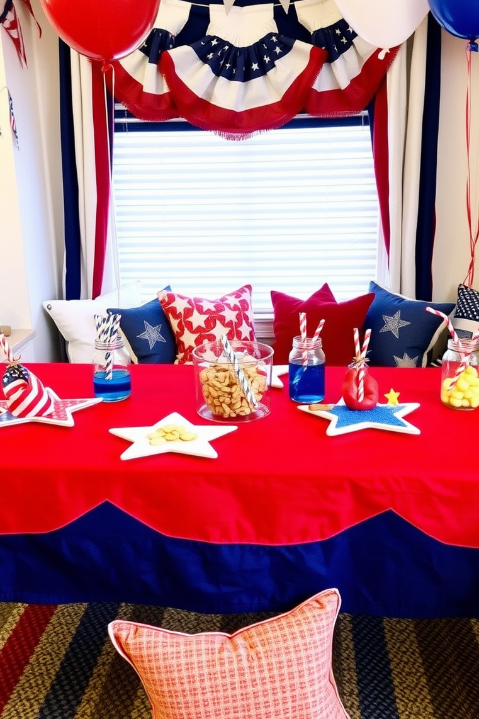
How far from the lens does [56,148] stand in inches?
117

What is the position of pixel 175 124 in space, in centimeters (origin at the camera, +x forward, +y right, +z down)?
(287, -31, -113)

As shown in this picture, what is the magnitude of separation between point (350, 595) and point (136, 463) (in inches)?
22.9

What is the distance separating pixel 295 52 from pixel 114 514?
217 centimetres

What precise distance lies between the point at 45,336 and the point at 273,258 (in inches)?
47.0

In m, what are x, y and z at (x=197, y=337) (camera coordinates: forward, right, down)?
(2.64, -0.18, -0.10)

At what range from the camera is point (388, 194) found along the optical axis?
110 inches

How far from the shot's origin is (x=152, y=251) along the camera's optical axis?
3.11m

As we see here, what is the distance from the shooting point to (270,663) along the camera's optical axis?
54.0 inches

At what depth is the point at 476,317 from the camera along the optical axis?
2.66 metres

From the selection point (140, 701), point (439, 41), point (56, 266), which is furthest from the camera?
point (56, 266)

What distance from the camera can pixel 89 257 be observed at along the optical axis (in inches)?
117

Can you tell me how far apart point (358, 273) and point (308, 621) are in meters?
2.01

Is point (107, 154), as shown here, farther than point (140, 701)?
Yes

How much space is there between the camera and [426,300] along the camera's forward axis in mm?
2902

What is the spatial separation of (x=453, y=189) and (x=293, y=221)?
756 mm

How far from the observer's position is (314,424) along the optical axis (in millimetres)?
1541

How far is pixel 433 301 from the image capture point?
2990 mm

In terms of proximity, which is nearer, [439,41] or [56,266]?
[439,41]

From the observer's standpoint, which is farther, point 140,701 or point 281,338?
point 281,338

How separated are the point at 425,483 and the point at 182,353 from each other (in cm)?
149

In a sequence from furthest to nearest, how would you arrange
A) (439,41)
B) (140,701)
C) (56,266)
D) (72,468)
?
(56,266) → (439,41) → (140,701) → (72,468)

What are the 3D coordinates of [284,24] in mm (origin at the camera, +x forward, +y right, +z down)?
(2607, 196, -1466)
